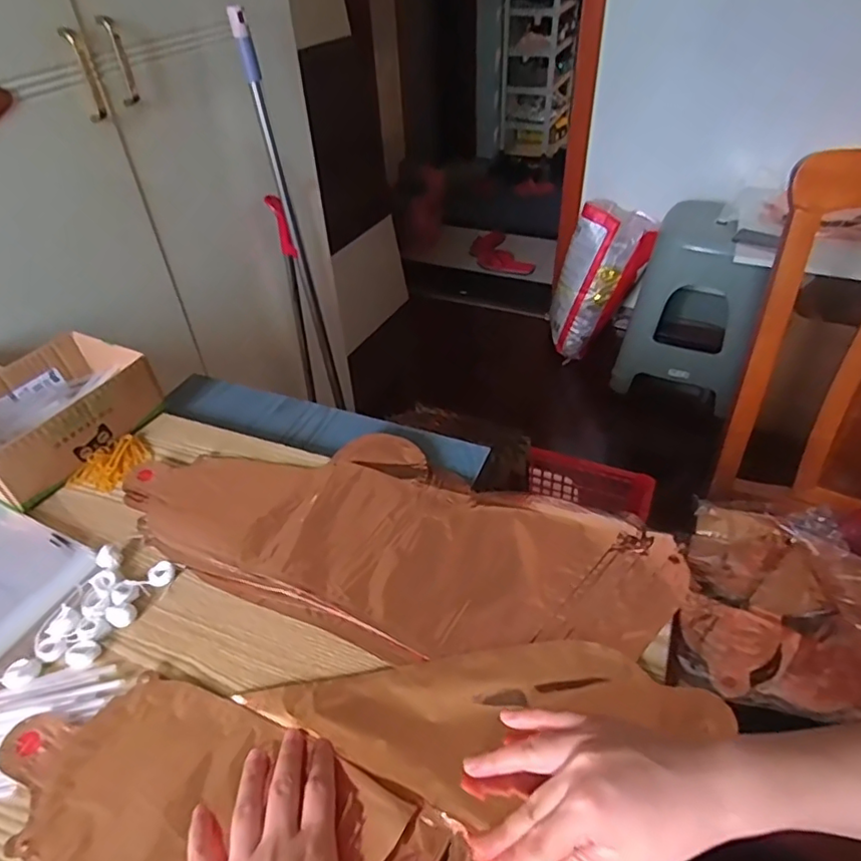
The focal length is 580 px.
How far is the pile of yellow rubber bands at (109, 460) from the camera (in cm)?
58.5
